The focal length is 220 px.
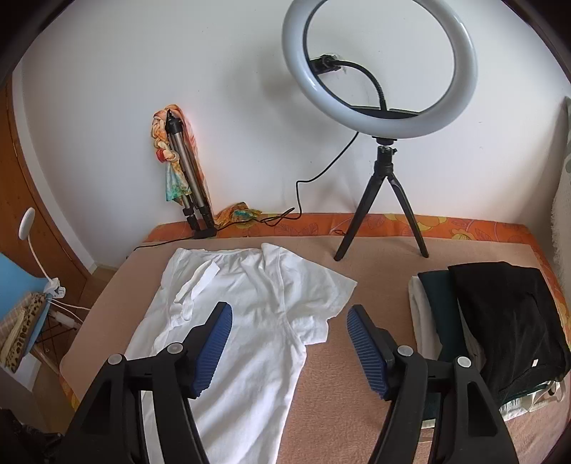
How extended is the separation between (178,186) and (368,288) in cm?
47.8

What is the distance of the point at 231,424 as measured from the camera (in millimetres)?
200

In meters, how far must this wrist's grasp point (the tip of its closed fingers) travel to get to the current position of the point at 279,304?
0.20

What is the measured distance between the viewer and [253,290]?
1.196 ft

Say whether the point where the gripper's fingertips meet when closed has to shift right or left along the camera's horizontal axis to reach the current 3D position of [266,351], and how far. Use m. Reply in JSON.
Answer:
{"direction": "left", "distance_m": 0.030}

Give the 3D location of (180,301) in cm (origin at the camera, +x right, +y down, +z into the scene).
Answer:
(-19.7, 10.0, 35.9)

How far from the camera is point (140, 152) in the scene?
0.50m

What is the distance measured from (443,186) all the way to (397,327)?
1.081 feet

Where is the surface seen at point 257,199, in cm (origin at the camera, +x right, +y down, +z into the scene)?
(-7.5, -12.0, 53.8)

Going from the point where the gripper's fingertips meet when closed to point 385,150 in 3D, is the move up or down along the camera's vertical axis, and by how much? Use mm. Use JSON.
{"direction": "up", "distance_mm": 185}

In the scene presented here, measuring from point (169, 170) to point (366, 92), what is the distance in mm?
449

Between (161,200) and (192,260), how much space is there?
325 millimetres

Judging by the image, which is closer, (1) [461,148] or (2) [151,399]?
(2) [151,399]

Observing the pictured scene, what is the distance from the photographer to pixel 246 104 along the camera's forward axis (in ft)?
1.22

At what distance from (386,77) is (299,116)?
0.19 meters

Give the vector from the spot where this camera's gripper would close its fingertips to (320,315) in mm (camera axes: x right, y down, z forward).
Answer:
(43, 55, 154)

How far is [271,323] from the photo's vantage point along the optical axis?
305mm

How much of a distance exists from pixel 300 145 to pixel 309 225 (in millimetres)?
179

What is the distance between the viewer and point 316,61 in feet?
0.78

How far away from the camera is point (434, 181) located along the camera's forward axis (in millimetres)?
382

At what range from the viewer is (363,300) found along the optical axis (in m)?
0.32

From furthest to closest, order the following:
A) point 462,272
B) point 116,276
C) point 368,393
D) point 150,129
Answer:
point 116,276 > point 150,129 > point 462,272 > point 368,393

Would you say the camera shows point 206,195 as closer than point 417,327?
No

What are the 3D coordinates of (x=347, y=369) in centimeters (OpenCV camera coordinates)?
(7.7, 15.6, 24.3)

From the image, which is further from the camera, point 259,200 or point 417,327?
point 259,200

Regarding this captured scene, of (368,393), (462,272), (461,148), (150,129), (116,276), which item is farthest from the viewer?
(116,276)

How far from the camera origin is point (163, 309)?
1.194 feet
